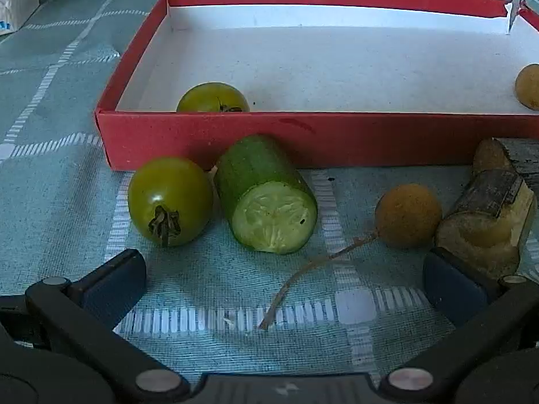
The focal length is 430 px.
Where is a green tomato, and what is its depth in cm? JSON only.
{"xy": [214, 99], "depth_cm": 19.5}
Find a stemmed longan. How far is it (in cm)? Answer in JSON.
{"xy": [408, 215], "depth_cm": 15.6}
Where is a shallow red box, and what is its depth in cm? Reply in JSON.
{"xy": [370, 136], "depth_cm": 19.1}
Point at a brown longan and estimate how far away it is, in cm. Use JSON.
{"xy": [535, 86], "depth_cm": 25.1}
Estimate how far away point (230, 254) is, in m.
0.163
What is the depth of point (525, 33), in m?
0.334
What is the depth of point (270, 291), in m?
0.150
